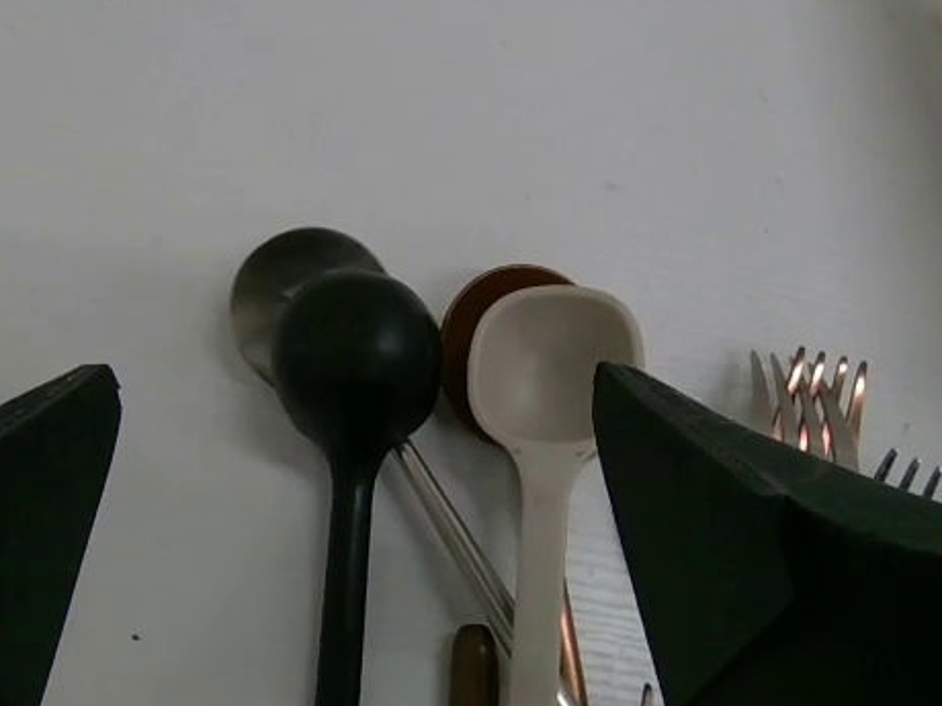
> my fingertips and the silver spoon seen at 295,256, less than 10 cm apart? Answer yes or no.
Yes
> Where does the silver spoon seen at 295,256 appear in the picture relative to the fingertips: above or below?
Above
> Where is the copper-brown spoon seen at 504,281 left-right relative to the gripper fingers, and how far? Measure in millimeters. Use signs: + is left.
-41
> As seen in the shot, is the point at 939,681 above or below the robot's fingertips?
Below
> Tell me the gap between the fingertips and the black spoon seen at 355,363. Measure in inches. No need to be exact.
2
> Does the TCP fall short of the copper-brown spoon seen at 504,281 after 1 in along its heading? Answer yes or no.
Yes
